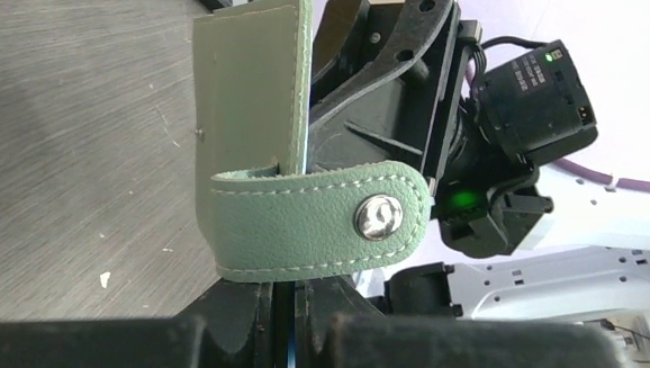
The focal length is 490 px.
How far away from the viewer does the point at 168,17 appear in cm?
44.5

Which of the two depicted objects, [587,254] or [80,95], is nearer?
[80,95]

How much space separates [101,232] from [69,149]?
0.056 m

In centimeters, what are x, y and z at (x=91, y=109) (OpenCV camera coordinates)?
(-16.0, -5.1, 32.1)

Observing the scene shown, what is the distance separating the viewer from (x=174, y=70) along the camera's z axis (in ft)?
1.412

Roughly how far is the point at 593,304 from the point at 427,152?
0.320m

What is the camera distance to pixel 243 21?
0.113 metres

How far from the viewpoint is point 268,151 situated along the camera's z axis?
0.108 meters

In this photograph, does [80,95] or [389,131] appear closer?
[389,131]

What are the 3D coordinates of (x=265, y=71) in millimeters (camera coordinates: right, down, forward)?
(-13, -25, 108)

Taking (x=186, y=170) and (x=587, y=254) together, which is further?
(x=587, y=254)

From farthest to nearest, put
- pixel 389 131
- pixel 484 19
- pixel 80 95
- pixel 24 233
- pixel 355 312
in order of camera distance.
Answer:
pixel 484 19
pixel 80 95
pixel 24 233
pixel 389 131
pixel 355 312

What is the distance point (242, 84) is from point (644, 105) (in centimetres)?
75.8

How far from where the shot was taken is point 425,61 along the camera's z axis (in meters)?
0.231

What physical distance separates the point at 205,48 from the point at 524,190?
0.290m

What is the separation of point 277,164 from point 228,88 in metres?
0.026

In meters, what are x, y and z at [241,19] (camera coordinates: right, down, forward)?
(-0.020, -0.039, 0.114)

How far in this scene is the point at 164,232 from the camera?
35.6 cm

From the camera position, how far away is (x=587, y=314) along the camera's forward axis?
471 mm

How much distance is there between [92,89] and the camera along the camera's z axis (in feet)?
1.071

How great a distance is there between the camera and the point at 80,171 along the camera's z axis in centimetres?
29.7

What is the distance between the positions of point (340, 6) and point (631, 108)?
24.53 inches

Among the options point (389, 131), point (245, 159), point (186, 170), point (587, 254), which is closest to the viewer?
point (245, 159)
